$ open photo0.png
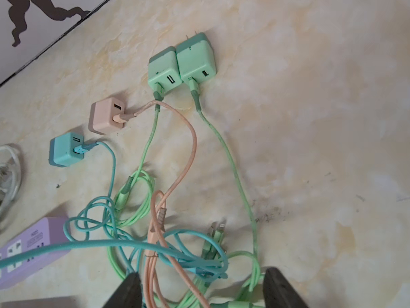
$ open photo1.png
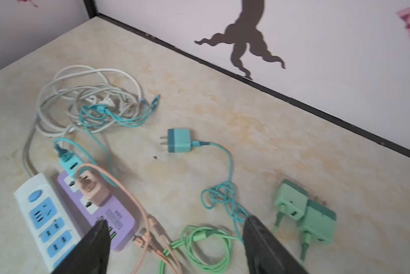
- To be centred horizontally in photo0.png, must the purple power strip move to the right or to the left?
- Right.
